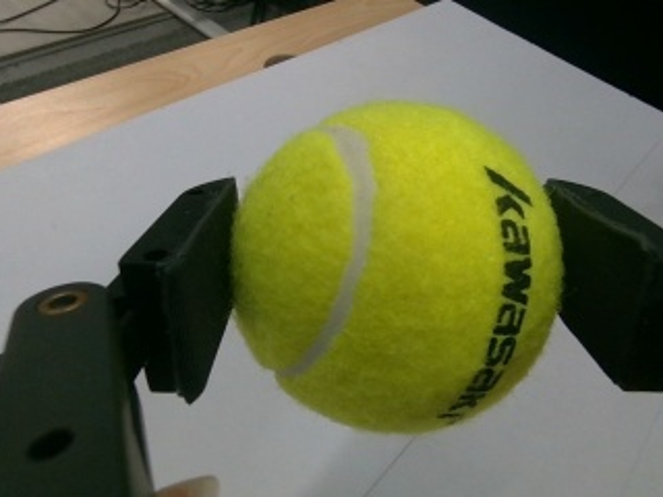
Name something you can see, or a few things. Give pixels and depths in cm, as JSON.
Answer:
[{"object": "yellow tennis ball", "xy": [398, 261], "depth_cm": 7.5}]

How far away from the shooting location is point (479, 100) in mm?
421

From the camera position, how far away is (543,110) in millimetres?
424

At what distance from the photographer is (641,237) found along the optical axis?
77 mm

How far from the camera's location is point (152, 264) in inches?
2.97

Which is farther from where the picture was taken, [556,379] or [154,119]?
[154,119]

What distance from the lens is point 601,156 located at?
38.9 centimetres

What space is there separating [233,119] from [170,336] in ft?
1.026

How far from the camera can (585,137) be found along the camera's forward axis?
0.403 m

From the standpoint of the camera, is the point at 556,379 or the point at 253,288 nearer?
the point at 253,288

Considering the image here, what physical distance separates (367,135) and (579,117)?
429 mm

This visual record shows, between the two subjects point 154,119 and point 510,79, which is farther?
point 510,79

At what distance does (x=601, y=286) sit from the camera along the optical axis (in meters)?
0.086

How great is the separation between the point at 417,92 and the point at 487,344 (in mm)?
379

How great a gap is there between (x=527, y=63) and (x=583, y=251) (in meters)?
0.466

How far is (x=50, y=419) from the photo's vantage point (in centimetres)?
5.4

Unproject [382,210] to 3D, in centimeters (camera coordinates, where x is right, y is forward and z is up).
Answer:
(0.9, 7.6, 0.6)

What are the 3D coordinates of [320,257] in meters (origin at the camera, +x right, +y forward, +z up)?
(-0.002, 0.079, -0.002)
